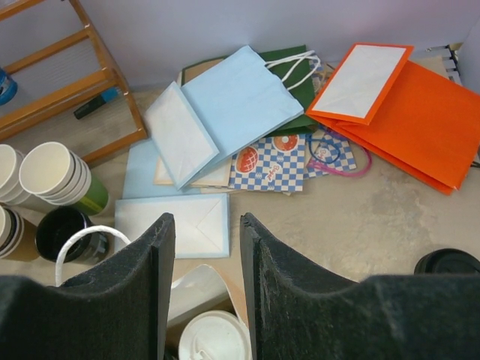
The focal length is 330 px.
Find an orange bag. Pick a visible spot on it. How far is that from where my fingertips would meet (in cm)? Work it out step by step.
Where the fingertips would meet: at (206, 218), depth ≈ 15.0 cm
Orange bag: at (410, 115), depth ≈ 54.7 cm
Ahead = object depth - fingertip depth = 54.7 - 15.0 = 39.7 cm
Right of the fingertips ≈ 34.1 cm
Down from the fingertips ≈ -13.3 cm
Straight-line distance = √(ahead² + right² + down²) = √(39.7² + 34.1² + (-13.3)²) = 54.0 cm
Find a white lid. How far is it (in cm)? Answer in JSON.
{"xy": [216, 339], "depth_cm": 38.1}
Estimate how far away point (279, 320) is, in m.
0.066
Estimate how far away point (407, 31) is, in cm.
63.3
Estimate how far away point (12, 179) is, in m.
0.503
